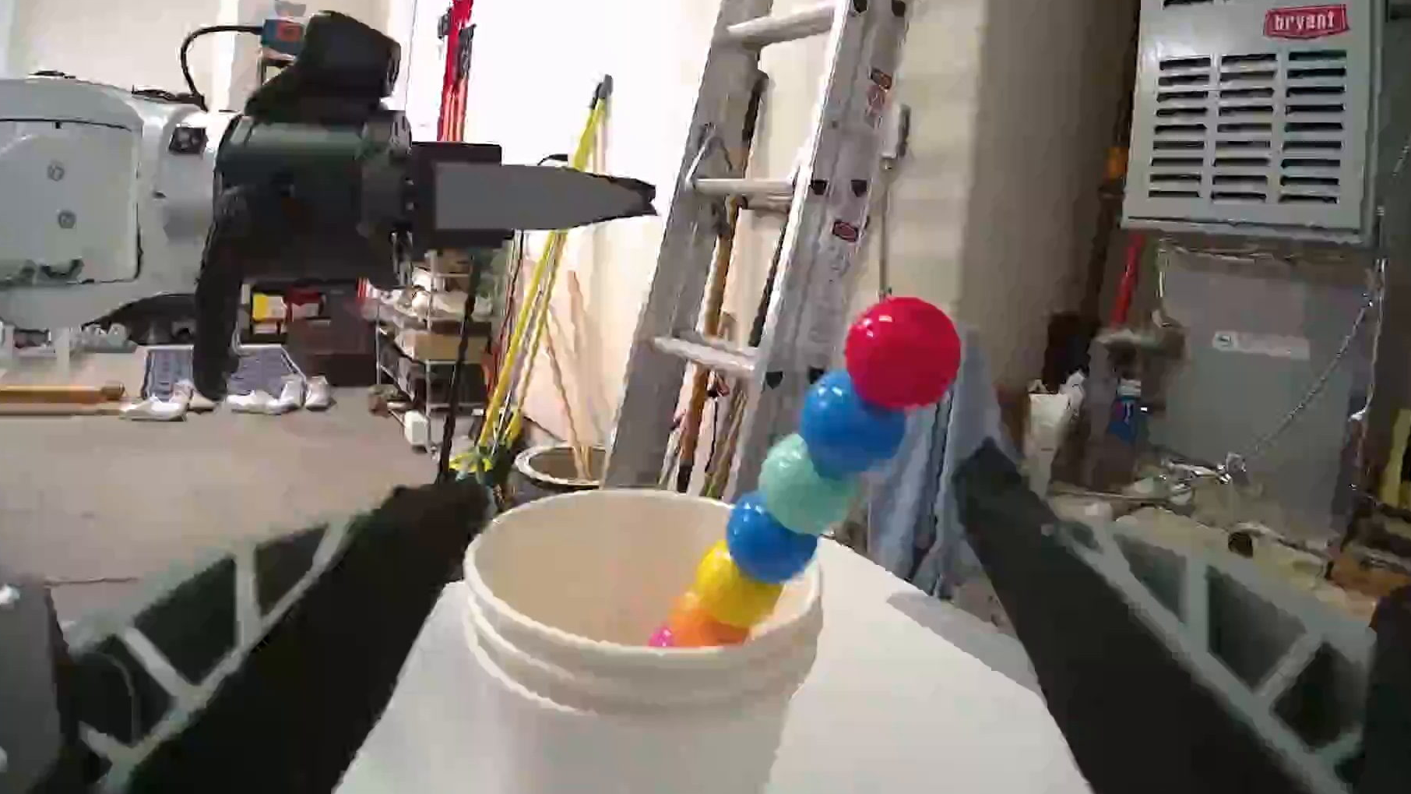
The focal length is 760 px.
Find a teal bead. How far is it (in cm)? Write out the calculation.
Location: (802, 499)
Endpoints: (765, 458), (840, 522)
Size in the image = sqrt((840 - 765)^2 + (522 - 458)^2) = 99 px
Actual size: about 1.7 cm
Depth = focal length * actual size / size in the image = 760 * 1.7 / 99 = 13.1 cm
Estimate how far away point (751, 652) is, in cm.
14.9
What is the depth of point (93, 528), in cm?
198.9
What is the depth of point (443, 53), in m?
3.757
